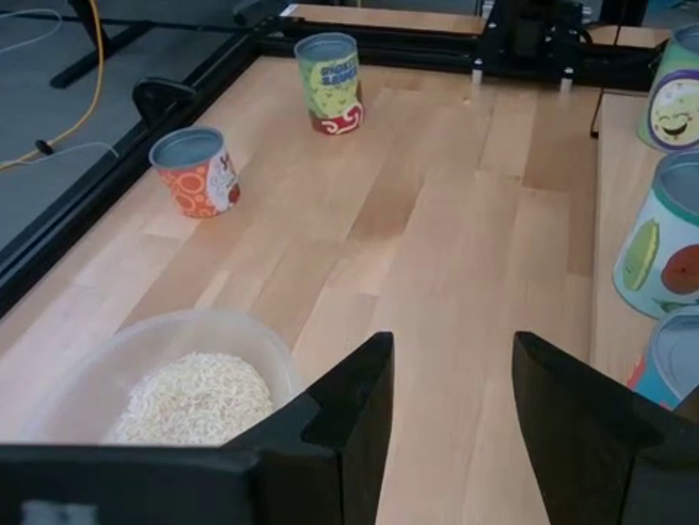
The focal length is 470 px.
For the arm to point straight at the bowl located at column 80, row 410, its up/down shift in the gripper's own frame is 123 mm down.
Along where the gripper points, the separation between its tips and the bowl located at column 80, row 410 is 139 mm.
To line up with the bowl located at column 80, row 410, the gripper must shift left.
